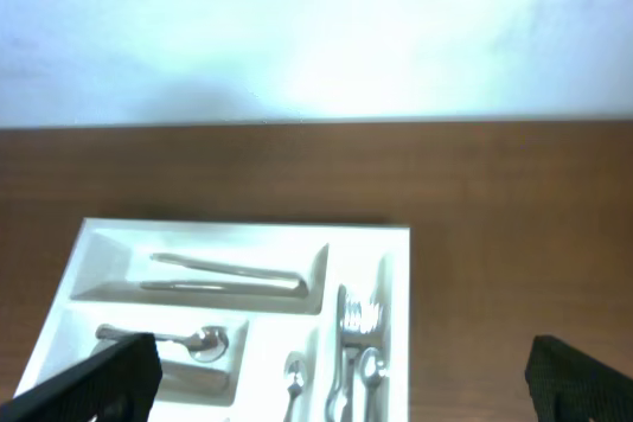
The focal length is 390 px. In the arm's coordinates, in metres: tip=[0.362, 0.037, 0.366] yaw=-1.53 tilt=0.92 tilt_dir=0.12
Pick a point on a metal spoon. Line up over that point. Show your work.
Metal spoon: pixel (296, 373)
Where the gripper would land: (373, 401)
Error right in the image ≈ -0.086 m
Error up in the image ≈ 0.027 m
Image right, in the arm's axes = (cos(yaw), sin(yaw)) = (cos(-1.53), sin(-1.53)) = (0.041, -0.999)
Image up, in the arm's axes = (-sin(yaw), cos(yaw)) = (0.999, 0.041)
Move = error right × image right + error up × image up = -0.086 × (0.041, -0.999) + 0.027 × (0.999, 0.041) = (0.023, 0.087) m
New position = tip + move = (0.362, 0.037) + (0.023, 0.087) = (0.385, 0.124) m
Distance to move = √(0.023² + 0.087²) = 0.090 m
Lined up before the move (within 0.02 m)? 0.090 ≥ 0.02, so no
